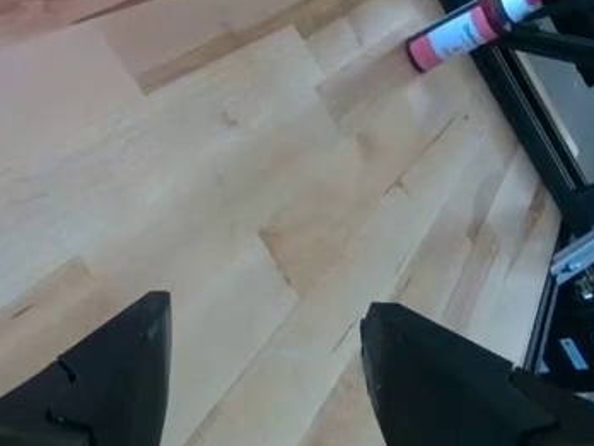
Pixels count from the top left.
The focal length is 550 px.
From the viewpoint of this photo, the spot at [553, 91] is 71.0 centimeters away.
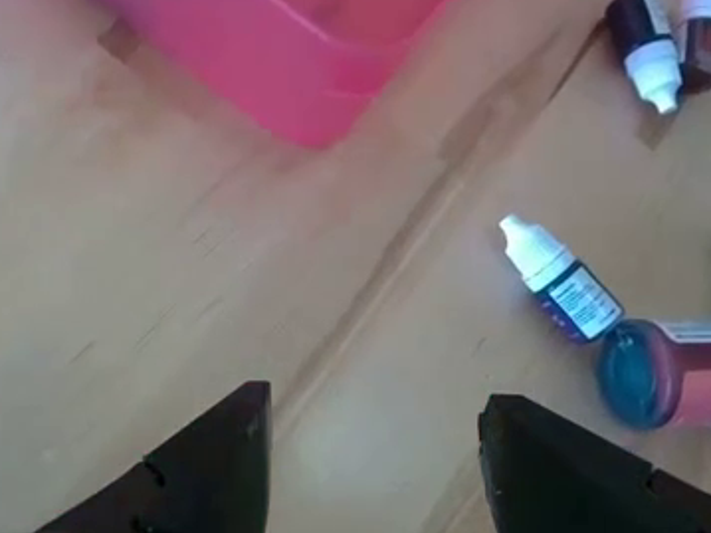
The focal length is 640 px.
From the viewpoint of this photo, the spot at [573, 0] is 26.4 centimeters away.
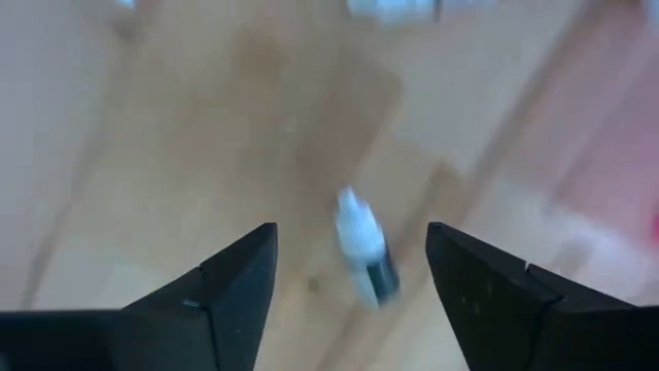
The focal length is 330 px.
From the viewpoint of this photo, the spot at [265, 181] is 13.0 centimeters away.
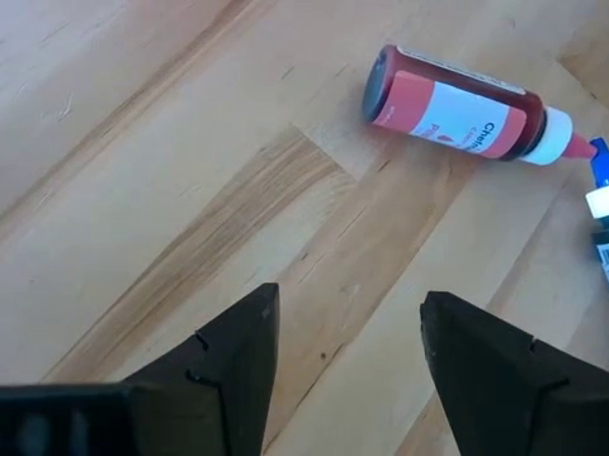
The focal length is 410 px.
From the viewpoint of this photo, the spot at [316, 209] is 18.7 centimeters away.
